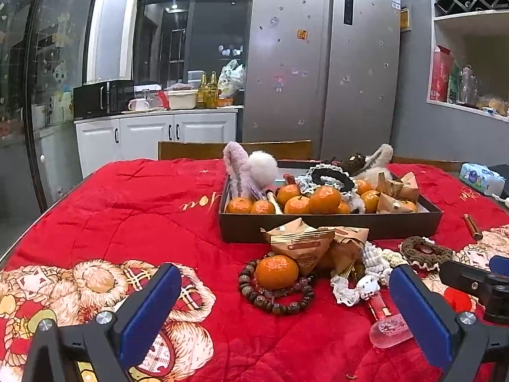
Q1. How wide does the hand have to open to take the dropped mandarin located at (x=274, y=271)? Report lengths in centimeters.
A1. Somewhere near 3.9 centimeters.

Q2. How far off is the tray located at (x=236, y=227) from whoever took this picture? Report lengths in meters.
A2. Estimated at 0.279 meters.

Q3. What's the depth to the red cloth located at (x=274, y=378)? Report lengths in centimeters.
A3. About 13.6 centimeters from the camera.

